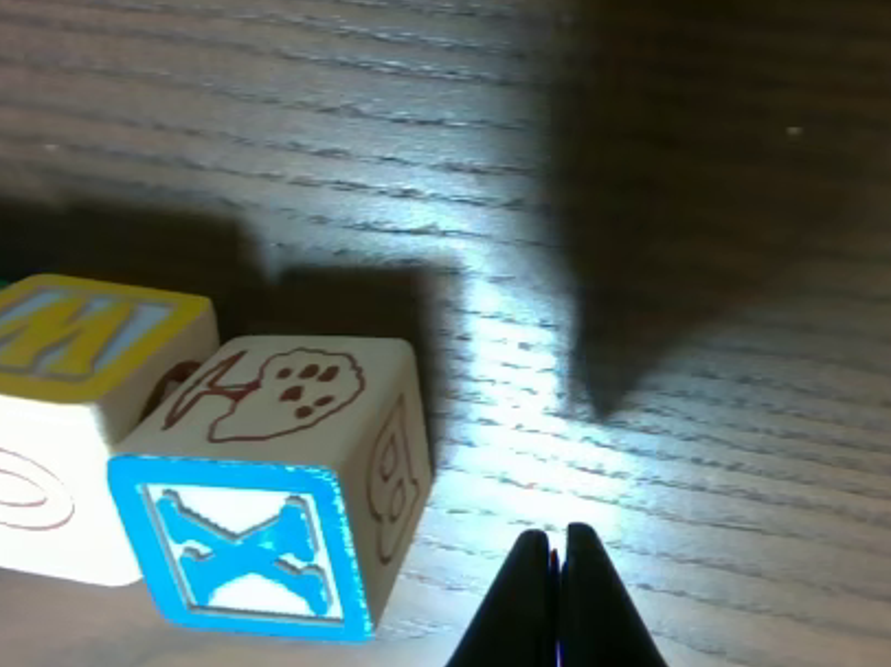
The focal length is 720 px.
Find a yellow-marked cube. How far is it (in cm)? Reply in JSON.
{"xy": [7, 398], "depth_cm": 8.4}
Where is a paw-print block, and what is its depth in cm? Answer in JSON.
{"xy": [271, 475], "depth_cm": 8.3}
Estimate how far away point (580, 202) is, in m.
0.093
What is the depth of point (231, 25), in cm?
8.8
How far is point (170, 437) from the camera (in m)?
0.086
